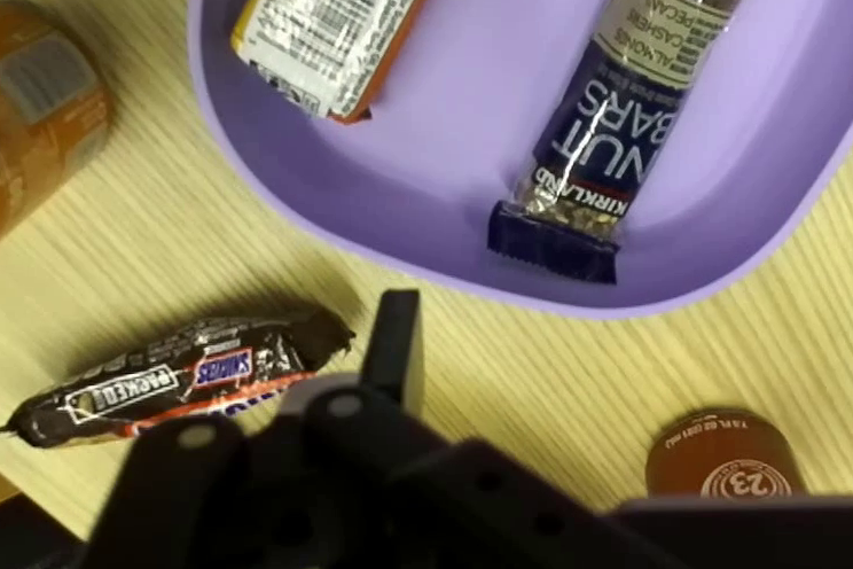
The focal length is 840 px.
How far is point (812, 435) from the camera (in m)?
0.32
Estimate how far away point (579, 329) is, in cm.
30.2
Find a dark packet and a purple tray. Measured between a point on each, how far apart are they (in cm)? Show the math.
Dark packet: pixel (231, 360), depth ≈ 28.3 cm
Purple tray: pixel (393, 182), depth ≈ 27.2 cm
Offset in the image plane ≈ 8.2 cm
Depth offset = 28.3 − 27.2 = 1.1 cm
Straight-line distance = √(offset in the image plane² + depth offset²) = √(8.2² + 1.1²) = 8.3 cm
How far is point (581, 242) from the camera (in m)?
0.26
